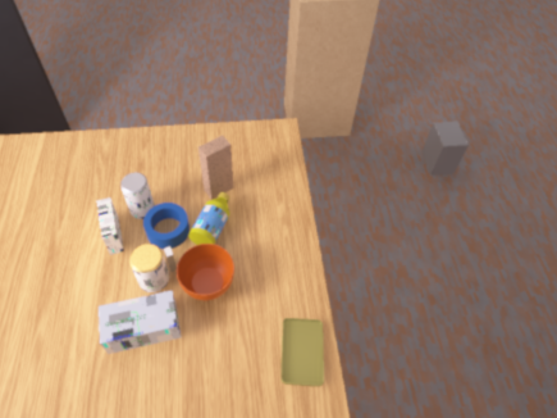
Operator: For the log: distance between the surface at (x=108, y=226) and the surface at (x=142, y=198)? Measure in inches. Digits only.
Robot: 4.3
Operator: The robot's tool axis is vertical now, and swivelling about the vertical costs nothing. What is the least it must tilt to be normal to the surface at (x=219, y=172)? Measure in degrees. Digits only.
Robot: 90
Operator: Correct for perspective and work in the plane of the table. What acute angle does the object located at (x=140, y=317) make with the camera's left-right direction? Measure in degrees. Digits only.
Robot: 15
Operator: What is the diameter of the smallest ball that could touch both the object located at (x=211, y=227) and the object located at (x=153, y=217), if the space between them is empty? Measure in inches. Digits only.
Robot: 0.5
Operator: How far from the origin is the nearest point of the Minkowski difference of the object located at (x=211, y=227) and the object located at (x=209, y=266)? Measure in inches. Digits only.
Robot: 0.8
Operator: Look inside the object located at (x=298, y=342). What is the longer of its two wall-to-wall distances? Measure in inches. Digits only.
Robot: 5.5
